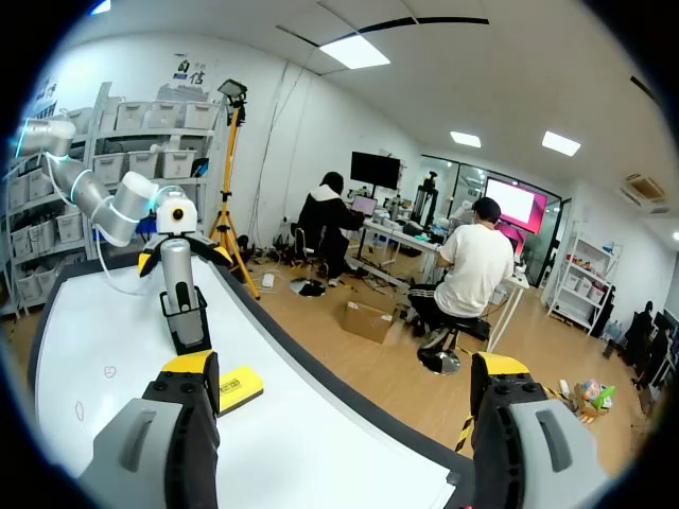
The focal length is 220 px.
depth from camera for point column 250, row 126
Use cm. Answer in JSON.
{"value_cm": 209.0}
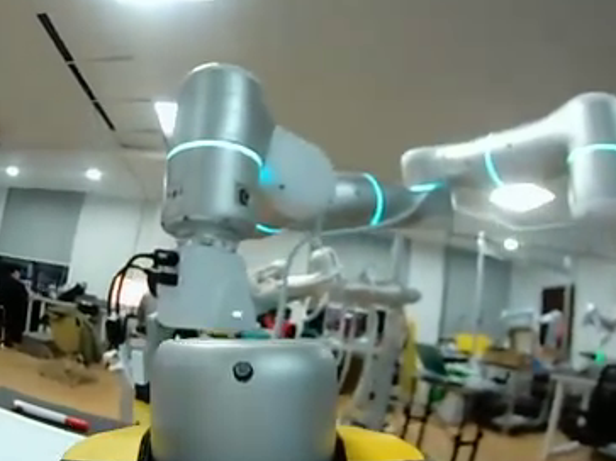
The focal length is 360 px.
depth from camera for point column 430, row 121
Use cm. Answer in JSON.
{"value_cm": 278.4}
